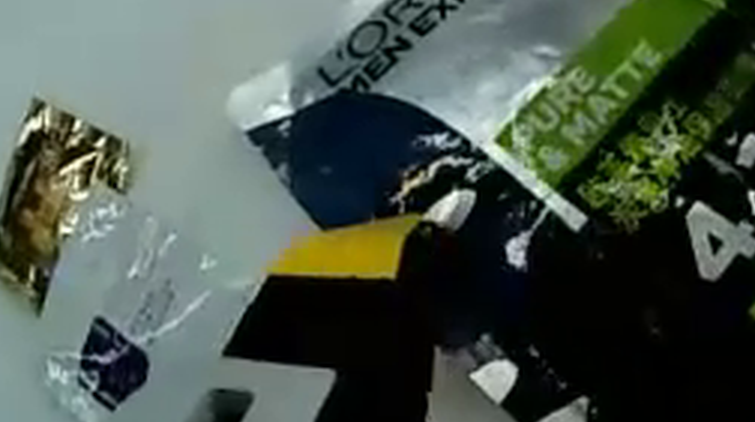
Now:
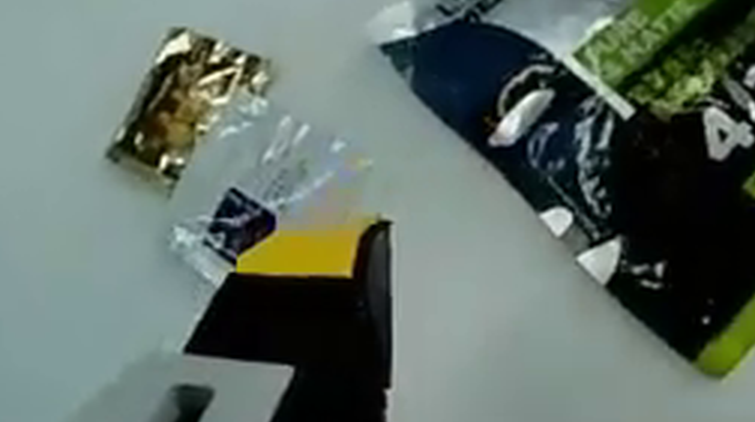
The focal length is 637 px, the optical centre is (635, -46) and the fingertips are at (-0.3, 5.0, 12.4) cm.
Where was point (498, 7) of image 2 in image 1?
[394, 70]
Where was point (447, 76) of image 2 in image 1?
[333, 174]
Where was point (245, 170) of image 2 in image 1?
[111, 290]
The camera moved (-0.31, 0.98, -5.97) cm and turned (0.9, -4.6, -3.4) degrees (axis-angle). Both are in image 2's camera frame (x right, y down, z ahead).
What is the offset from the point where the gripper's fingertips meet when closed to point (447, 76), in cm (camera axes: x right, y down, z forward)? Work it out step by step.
Match in image 1: (333, 174)
Lens distortion: too large to triangulate
Depth by eye ≈ 19.5 cm
Right of the camera ≈ -6.0 cm
Down from the camera ≈ 3.9 cm
From the fingertips = (right, down, depth) - fingertips = (-6.0, 3.9, 19.5) - (-0.3, 5.0, 12.4) = (-5.7, -1.1, 7.1) cm
Between the fingers? no
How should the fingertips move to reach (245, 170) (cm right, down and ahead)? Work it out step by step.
Match in image 1: (111, 290)
Lens distortion: too large to triangulate
Depth by eye ≈ 17.3 cm
Right of the camera ≈ -12.9 cm
Down from the camera ≈ 7.2 cm
From the fingertips = (right, down, depth) - fingertips = (-12.9, 7.2, 17.3) - (-0.3, 5.0, 12.4) = (-12.6, 2.2, 4.9) cm
Between the fingers? no
